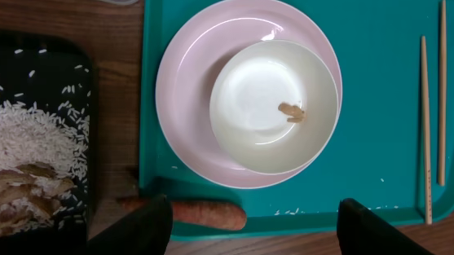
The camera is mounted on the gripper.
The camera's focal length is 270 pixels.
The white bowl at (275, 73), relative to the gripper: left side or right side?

right

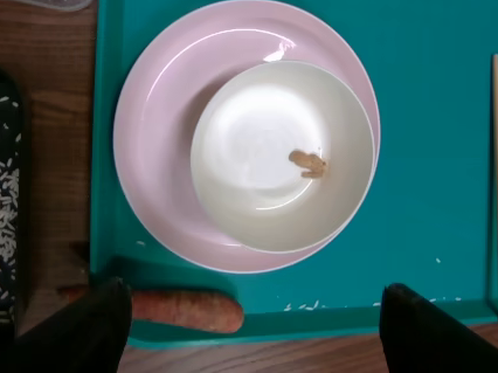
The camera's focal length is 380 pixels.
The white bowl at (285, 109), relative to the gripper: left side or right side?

right

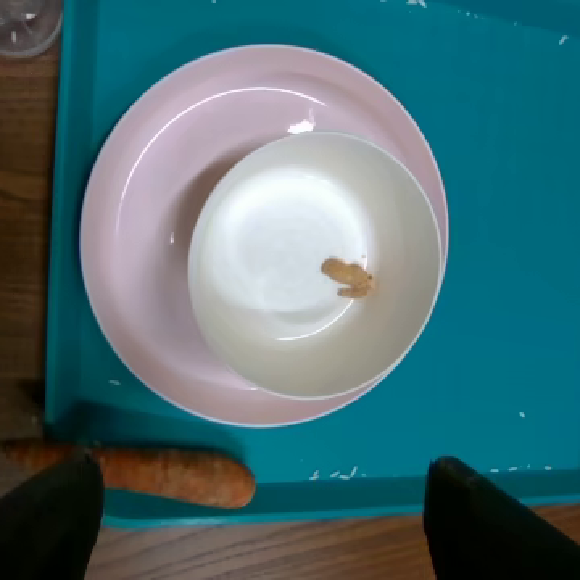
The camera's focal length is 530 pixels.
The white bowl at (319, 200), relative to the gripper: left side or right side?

right

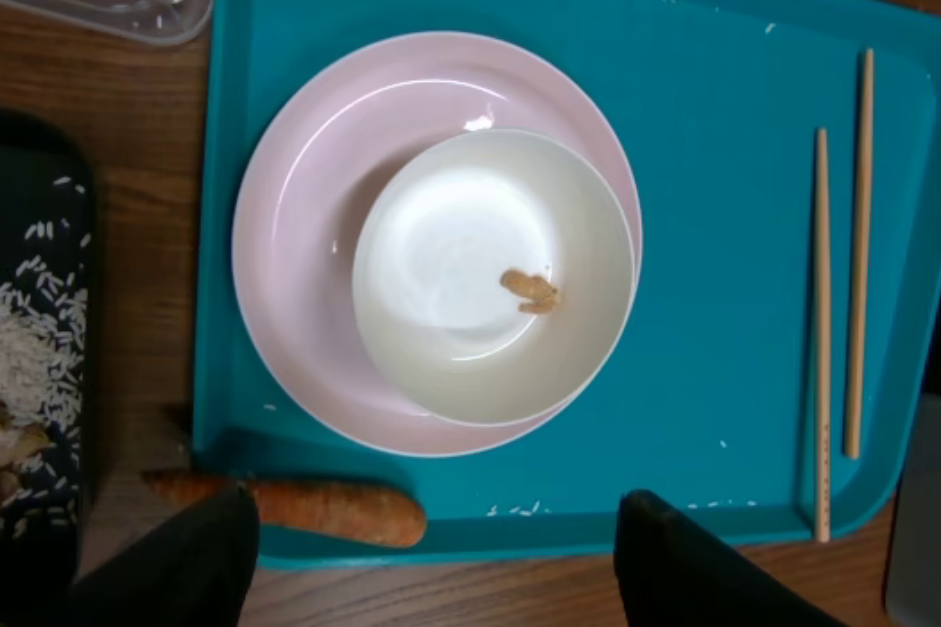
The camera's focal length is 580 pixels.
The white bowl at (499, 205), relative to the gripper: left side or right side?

right

